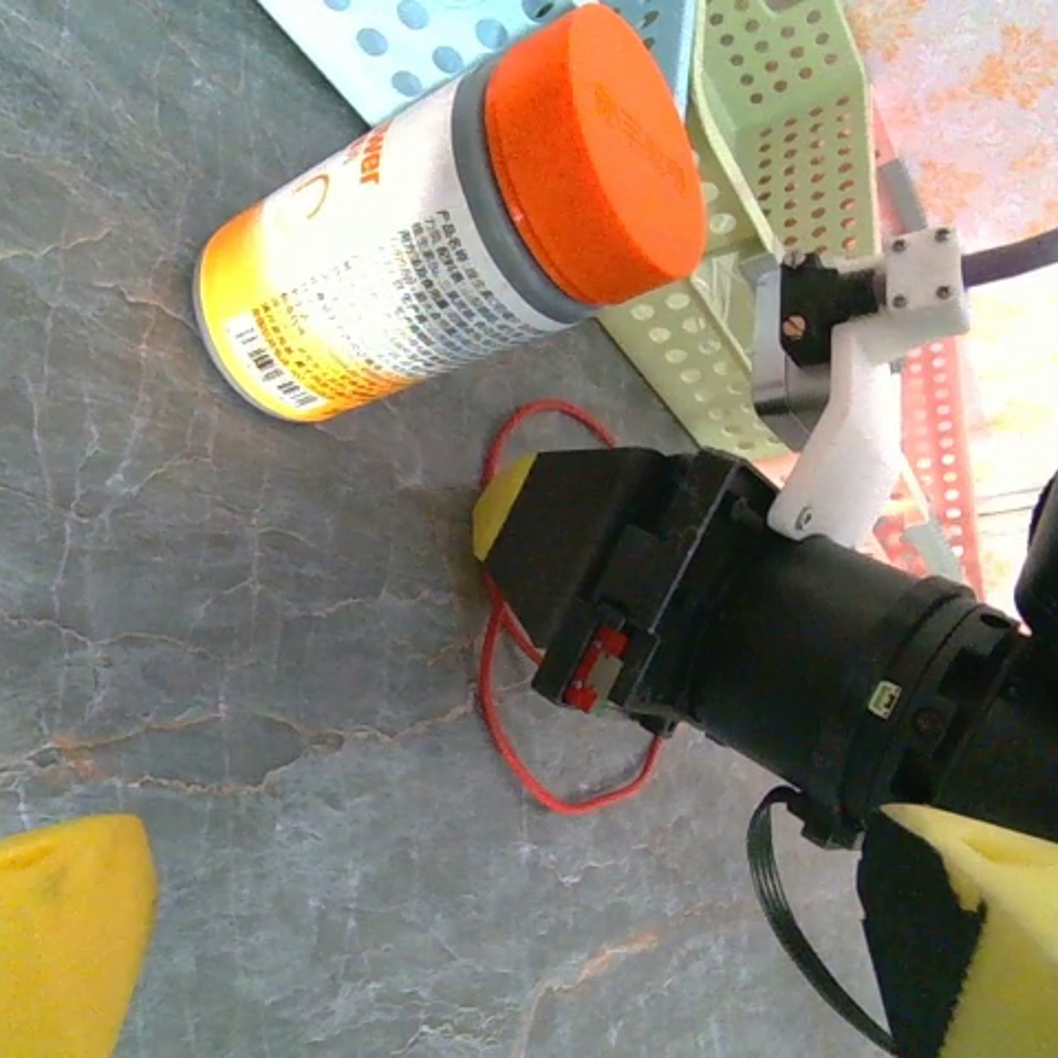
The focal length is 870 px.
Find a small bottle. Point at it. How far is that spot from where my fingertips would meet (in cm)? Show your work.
Where the fingertips would meet: at (502, 852), depth ≈ 9.4 cm
Small bottle: at (530, 197), depth ≈ 14.9 cm
Forward = object depth - fingertip depth = 14.9 - 9.4 = 5.5 cm
Right of the fingertips ≈ 0.5 cm
Down from the fingertips ≈ -9.2 cm
Total distance = sqrt(forward^2 + right^2 + down^2) = sqrt(5.5^2 + 0.5^2 + (-9.2)^2) = 10.7 cm
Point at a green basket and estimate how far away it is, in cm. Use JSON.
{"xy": [779, 98], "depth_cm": 53.9}
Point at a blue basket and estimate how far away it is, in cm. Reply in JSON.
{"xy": [382, 49], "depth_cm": 23.8}
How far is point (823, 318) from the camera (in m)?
0.209
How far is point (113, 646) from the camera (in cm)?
17.5
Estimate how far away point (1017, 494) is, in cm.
88.5
